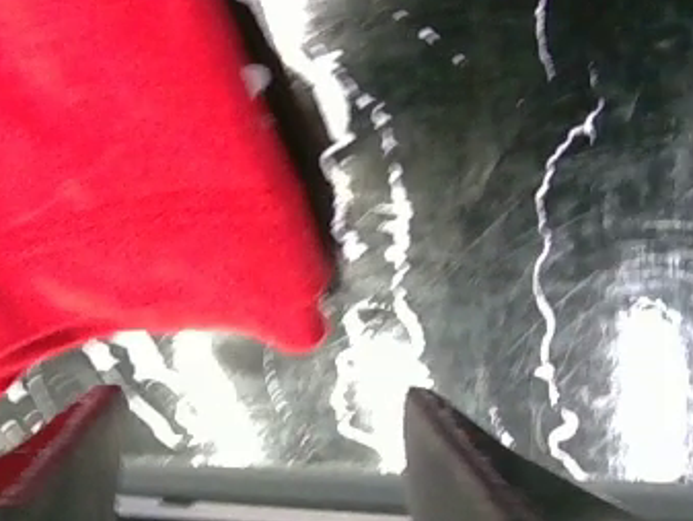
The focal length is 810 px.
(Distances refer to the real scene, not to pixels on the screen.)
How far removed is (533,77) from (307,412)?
0.10 meters

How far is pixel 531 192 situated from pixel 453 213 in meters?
0.01

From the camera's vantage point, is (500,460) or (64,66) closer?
(500,460)

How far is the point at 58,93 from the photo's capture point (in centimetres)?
13.9

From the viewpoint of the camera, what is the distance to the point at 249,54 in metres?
0.14

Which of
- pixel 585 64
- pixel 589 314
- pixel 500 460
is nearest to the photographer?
pixel 500 460

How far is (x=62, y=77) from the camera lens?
137 mm

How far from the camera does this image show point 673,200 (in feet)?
0.45

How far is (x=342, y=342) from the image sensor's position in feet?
0.57

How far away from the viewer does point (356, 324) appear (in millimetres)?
170

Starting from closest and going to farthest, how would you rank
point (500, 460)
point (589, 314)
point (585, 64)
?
point (500, 460), point (585, 64), point (589, 314)

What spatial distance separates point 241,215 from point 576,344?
0.227ft

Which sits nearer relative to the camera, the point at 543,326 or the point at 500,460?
the point at 500,460

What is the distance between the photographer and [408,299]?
0.16 metres

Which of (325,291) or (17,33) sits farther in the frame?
(325,291)

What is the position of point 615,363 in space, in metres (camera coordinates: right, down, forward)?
(0.052, 0.020, 0.160)

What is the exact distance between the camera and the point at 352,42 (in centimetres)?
13.5

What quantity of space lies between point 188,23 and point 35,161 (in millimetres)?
43

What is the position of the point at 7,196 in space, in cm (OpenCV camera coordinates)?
(-6.7, -1.3, 15.4)

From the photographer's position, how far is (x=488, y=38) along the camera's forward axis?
0.13 metres

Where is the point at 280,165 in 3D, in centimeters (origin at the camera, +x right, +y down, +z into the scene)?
(-1.2, -1.7, 14.8)

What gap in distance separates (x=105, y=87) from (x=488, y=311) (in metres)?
0.08

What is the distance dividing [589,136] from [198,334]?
0.10 meters
